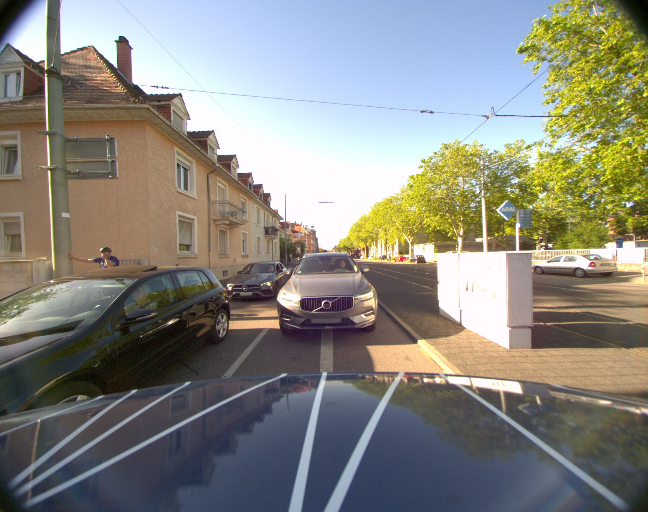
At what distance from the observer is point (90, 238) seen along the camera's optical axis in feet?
30.2

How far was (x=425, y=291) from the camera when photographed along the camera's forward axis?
30.6 feet

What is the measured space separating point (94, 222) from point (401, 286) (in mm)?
13431

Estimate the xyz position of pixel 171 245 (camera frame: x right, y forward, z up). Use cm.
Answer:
(-720, 1064, 63)

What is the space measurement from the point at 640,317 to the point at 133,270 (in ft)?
50.1

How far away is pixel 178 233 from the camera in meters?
11.4

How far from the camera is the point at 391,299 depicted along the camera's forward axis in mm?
7853

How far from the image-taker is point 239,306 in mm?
8048

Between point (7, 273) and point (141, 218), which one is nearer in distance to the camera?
point (7, 273)

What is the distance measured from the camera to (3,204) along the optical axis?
923 cm

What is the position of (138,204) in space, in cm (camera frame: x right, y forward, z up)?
(-753, 919, 220)

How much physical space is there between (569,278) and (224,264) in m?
22.7

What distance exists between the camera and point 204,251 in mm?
13533

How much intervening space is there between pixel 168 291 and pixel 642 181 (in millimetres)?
24291

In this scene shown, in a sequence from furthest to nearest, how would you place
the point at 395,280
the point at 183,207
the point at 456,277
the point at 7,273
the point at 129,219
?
the point at 395,280, the point at 183,207, the point at 129,219, the point at 7,273, the point at 456,277

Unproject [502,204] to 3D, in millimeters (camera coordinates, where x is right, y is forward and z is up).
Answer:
(20513, 26390, 6308)

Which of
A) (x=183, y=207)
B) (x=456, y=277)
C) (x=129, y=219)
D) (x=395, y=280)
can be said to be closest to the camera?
(x=456, y=277)

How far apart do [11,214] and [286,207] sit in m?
30.8

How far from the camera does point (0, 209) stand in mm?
9219

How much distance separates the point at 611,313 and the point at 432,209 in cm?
2685

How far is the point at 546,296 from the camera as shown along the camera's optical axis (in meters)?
7.74

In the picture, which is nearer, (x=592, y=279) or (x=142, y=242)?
(x=142, y=242)

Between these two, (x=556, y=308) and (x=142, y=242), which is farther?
(x=142, y=242)
